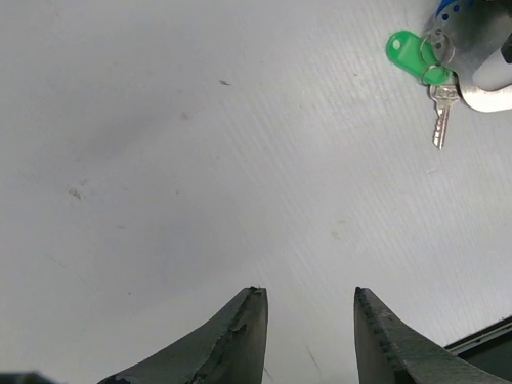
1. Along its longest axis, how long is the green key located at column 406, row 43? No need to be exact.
49 mm
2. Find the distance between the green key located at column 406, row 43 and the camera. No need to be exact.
296 mm
